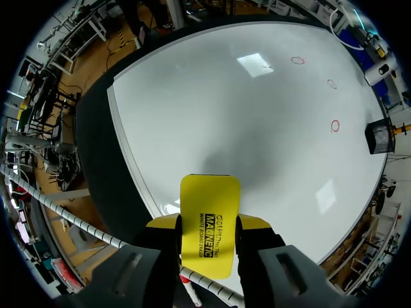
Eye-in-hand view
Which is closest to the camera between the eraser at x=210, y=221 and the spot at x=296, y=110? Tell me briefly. It looks like the eraser at x=210, y=221 is nearer.
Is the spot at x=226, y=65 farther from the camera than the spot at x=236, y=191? yes
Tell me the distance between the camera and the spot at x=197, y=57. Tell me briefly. Around 194 millimeters.
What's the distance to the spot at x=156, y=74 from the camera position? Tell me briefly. Depth: 196 millimeters.
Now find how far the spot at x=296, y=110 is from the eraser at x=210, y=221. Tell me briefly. They're about 210 millimeters apart.
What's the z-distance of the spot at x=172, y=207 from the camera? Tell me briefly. The depth is 178 millimeters.
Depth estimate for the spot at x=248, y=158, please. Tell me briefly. Somewhere near 178 millimeters.
